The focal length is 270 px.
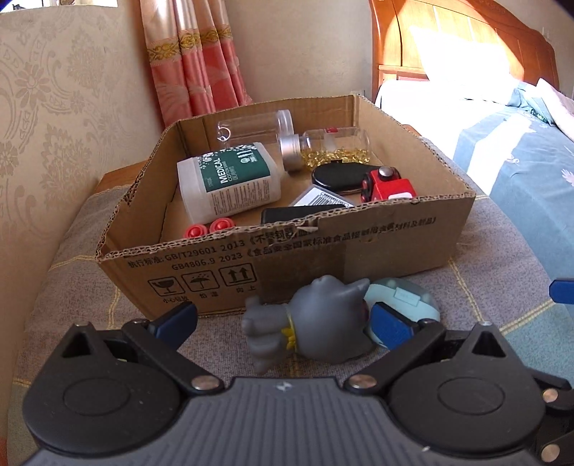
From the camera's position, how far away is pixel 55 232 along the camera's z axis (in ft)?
0.88

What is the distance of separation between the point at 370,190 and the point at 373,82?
1.24 metres

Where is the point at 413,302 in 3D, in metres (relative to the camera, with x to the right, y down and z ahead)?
(0.084, 0.040, 0.157)

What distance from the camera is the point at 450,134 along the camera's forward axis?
68.3 centimetres

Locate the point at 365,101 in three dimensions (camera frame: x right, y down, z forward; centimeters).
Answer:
(10.1, -17.5, 29.2)

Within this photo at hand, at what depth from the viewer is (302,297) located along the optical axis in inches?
5.79

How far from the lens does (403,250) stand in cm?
16.5

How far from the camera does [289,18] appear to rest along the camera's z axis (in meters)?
0.94

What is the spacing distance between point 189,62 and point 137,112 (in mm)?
210

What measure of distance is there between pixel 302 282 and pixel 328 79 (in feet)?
4.45

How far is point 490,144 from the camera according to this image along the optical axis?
22.38 inches

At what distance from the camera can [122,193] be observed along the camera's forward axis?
12.43 inches

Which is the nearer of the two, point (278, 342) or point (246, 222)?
point (278, 342)

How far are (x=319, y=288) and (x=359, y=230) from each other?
0.04 meters

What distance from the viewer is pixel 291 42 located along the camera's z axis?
1.03 m

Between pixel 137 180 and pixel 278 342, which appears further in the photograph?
pixel 137 180

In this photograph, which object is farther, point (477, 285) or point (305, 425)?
point (477, 285)

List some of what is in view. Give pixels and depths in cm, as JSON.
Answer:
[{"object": "cardboard box", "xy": [377, 244], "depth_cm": 15.6}]
